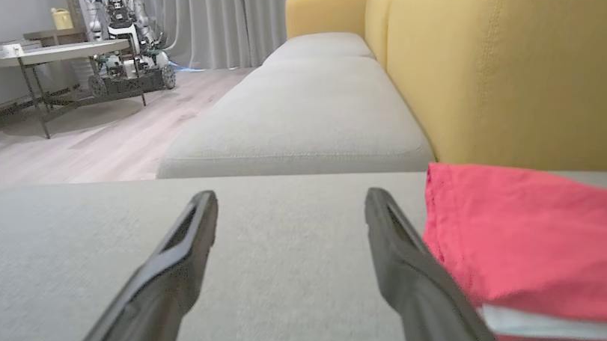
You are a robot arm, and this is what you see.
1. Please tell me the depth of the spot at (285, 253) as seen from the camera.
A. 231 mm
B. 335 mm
B
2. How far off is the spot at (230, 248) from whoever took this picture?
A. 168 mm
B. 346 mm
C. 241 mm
B
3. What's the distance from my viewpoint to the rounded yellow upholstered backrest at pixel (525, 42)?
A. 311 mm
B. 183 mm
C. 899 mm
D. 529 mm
D
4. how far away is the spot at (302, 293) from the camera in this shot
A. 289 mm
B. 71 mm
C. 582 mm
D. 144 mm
A
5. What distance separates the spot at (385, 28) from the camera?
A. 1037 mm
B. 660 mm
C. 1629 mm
C
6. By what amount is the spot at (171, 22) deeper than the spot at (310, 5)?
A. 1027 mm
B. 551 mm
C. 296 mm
A
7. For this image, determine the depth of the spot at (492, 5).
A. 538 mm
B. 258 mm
A
